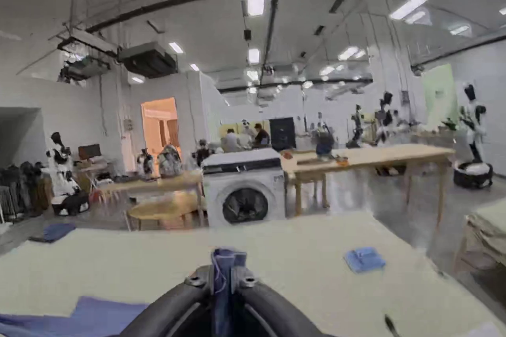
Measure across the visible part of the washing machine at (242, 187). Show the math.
Real span ≈ 59.5 cm
Edge pixels: (204, 192), (284, 182)
Span in pixels = sqrt((284 - 204)^2 + (192 - 182)^2) = 81 px
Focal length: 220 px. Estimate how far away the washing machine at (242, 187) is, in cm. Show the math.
Distance = focal length * real span / span in pixels = 220 * 59.5 / 81 = 161.6 cm
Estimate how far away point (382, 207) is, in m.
2.328
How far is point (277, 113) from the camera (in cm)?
838.1
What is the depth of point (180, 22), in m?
6.759
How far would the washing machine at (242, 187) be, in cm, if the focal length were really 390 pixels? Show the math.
Distance = focal length * real span / span in pixels = 390 * 59.5 / 81 = 286.5 cm
